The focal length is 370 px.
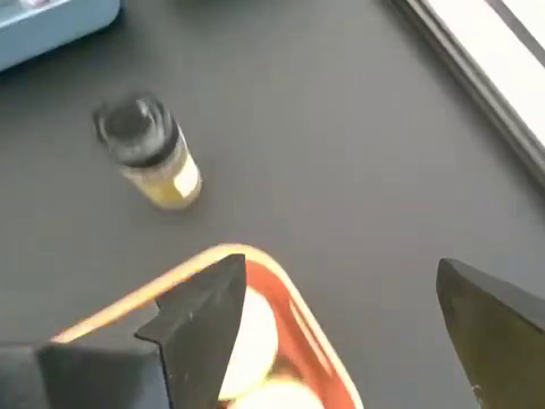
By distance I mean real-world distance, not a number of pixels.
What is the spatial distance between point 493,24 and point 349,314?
1.63m

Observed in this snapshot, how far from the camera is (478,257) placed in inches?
11.91

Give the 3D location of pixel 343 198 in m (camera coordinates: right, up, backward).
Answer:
(0.062, 0.005, -0.314)

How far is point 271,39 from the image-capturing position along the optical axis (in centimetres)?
35.5

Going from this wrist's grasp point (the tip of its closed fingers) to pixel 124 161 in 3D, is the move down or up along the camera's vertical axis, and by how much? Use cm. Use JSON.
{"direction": "up", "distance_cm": 4.2}

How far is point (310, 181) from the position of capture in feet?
1.04

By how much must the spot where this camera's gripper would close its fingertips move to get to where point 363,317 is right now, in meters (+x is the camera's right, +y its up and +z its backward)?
(0.052, -0.072, -0.181)

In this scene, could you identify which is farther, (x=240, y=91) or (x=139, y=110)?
(x=240, y=91)

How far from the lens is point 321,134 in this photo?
0.33 meters

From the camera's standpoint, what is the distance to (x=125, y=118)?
21.3cm

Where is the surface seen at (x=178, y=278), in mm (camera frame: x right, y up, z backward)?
(-54, -44, -222)

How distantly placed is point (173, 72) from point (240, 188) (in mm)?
125

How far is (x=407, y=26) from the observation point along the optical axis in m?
0.36

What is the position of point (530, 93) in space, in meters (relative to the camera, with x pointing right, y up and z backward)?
(1.005, 0.432, -1.326)

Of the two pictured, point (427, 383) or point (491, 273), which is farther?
point (491, 273)

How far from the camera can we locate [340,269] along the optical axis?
298 mm

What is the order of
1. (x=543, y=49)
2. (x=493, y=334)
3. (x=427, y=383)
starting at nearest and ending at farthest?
1. (x=493, y=334)
2. (x=427, y=383)
3. (x=543, y=49)

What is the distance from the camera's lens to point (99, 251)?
299mm

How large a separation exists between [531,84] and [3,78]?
5.380 feet

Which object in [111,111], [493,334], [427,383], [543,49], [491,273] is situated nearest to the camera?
[493,334]

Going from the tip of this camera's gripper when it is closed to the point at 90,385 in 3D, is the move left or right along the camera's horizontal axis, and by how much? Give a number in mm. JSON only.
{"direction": "left", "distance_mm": 42}

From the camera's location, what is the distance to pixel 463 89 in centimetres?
34.5

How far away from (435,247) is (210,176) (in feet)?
0.66

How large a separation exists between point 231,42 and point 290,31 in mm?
59

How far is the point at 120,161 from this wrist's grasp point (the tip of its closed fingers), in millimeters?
154

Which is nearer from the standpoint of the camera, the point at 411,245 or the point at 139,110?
the point at 139,110

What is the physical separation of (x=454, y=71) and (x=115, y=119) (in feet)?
1.02
